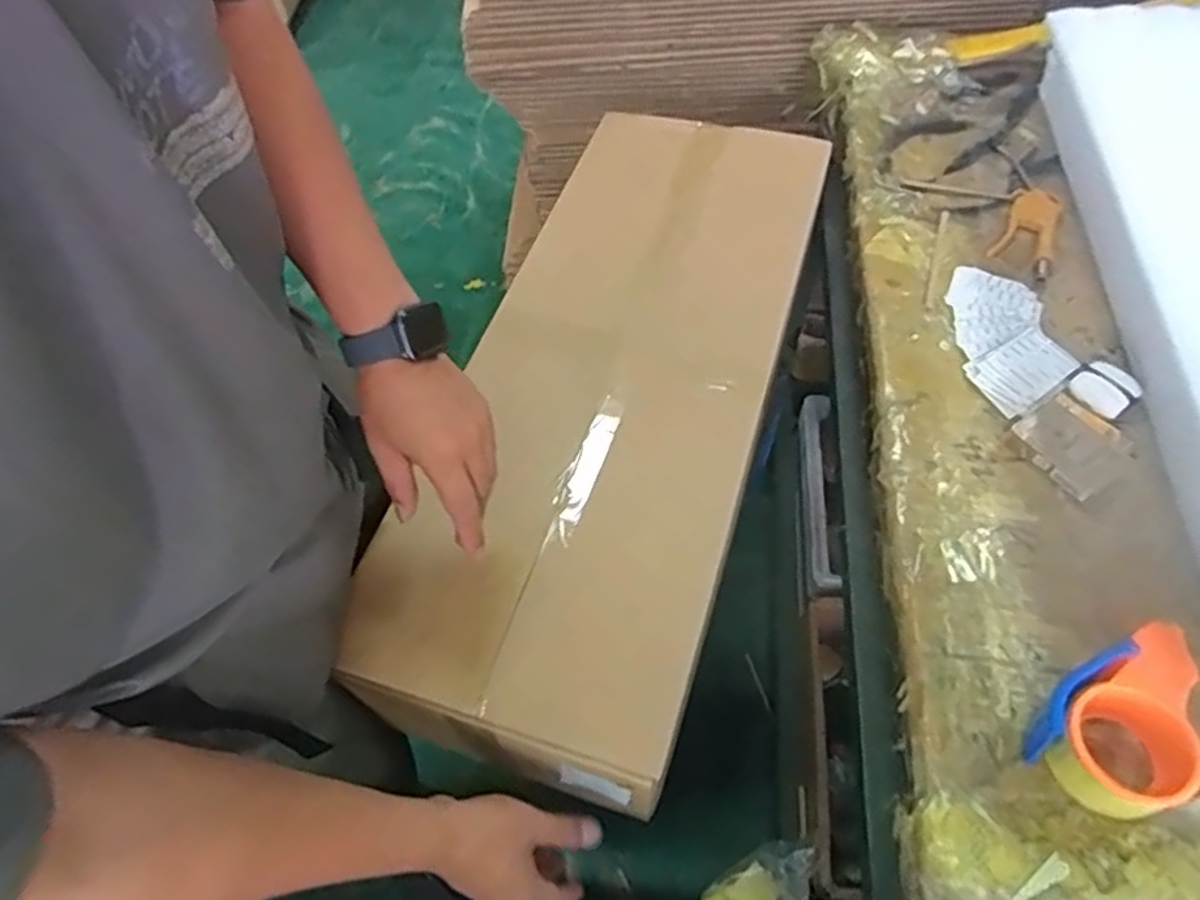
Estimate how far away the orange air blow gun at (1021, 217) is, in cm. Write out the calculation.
Edge pixels: (1032, 188), (1042, 281)
Actual size ~ 10.4 cm
Apparent size = sqrt((1042 - 1032)**2 + (281 - 188)**2) = 94 px
Focal length ~ 750 px
Distance = focal length * actual size / apparent size = 750 * 10.4 / 94 = 83.0 cm
